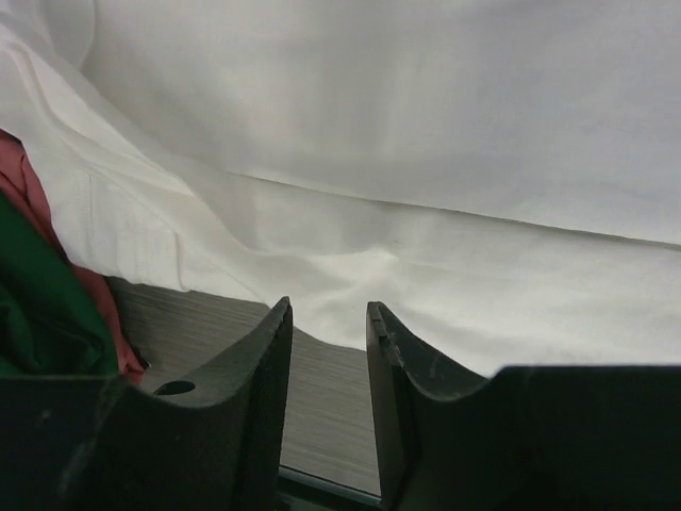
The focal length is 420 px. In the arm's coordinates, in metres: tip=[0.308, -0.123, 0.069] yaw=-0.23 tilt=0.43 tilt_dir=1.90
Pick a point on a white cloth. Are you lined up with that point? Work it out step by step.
White cloth: pixel (223, 148)
Where the gripper would land: (356, 250)
Gap right in the image ~ -0.065 m
Gap up in the image ~ 0.039 m
Image right, in the arm's axes = (cos(yaw), sin(yaw)) = (cos(-0.23), sin(-0.23)) = (0.974, -0.228)
Image up, in the arm's axes = (-sin(yaw), cos(yaw)) = (0.228, 0.974)
Move = gap right * image right + gap up * image up = -0.065 * (0.974, -0.228) + 0.039 * (0.228, 0.974) = (-0.054, 0.053) m
Target = tip + move = (0.308, -0.123) + (-0.054, 0.053) = (0.254, -0.070) m
Distance to move = sqrt((-0.054)**2 + 0.053**2) = 0.076 m
Lined up (within 0.02 m)? 0.076 >= 0.02, so no
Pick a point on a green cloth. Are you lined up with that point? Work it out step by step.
Green cloth: pixel (53, 329)
Where the gripper would land: (356, 250)
Gap right in the image ~ -0.164 m
Gap up in the image ~ -0.059 m
Image right, in the arm's axes = (cos(yaw), sin(yaw)) = (cos(-0.23), sin(-0.23)) = (0.974, -0.228)
Image up, in the arm's axes = (-sin(yaw), cos(yaw)) = (0.228, 0.974)
Move = gap right * image right + gap up * image up = -0.164 * (0.974, -0.228) + (-0.059) * (0.228, 0.974) = (-0.173, -0.020) m
Target = tip + move = (0.308, -0.123) + (-0.173, -0.020) = (0.135, -0.143) m
Distance to move = sqrt((-0.173)**2 + (-0.020)**2) = 0.174 m
Lined up (within 0.02 m)? 0.174 >= 0.02, so no
